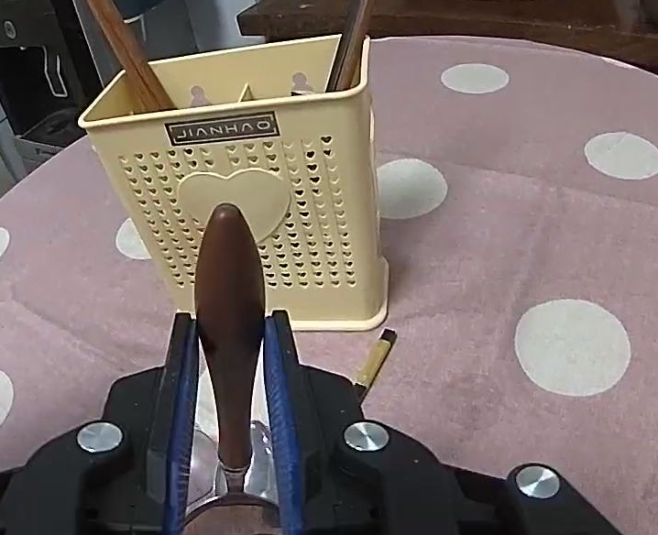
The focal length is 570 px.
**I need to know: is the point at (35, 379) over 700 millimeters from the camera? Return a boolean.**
False

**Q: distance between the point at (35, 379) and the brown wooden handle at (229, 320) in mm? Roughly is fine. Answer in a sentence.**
Measured point to point, the point at (35, 379) and the brown wooden handle at (229, 320) are 280 millimeters apart.

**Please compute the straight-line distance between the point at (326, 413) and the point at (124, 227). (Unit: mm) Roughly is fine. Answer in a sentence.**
Between the point at (326, 413) and the point at (124, 227), the distance is 395 millimeters.

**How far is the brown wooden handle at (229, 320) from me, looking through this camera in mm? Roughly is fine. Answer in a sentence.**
The brown wooden handle at (229, 320) sits 119 millimeters from the camera.

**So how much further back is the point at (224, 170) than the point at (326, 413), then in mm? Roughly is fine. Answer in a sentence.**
The point at (224, 170) is farther from the camera than the point at (326, 413) by 173 millimeters.

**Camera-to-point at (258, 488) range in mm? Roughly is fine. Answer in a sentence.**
From the lens, the point at (258, 488) is about 114 millimeters away.

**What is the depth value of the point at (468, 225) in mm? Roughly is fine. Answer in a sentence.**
The point at (468, 225) has a depth from the camera of 382 millimeters.

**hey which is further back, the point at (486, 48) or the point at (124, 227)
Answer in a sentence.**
Comparing the point at (486, 48) with the point at (124, 227), the object at greater depth is the point at (486, 48).

